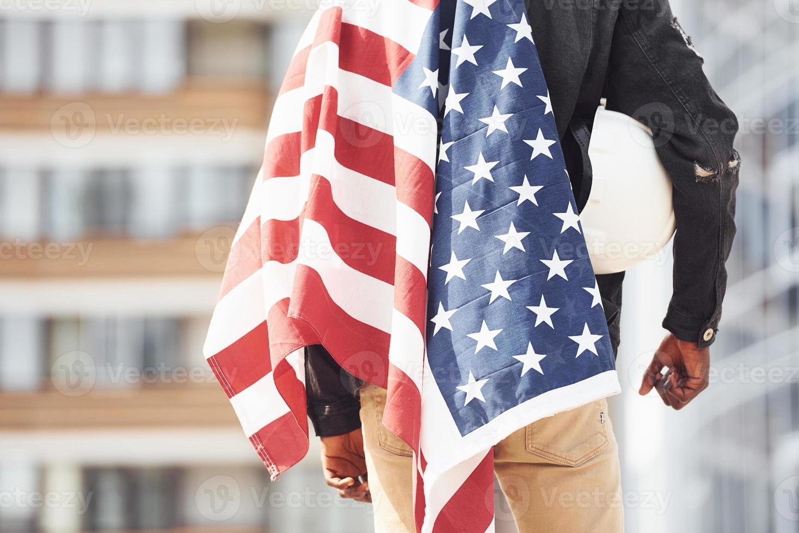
> Say the depth of the white hard hat. No need to be exact. Don't use digits.
five feet
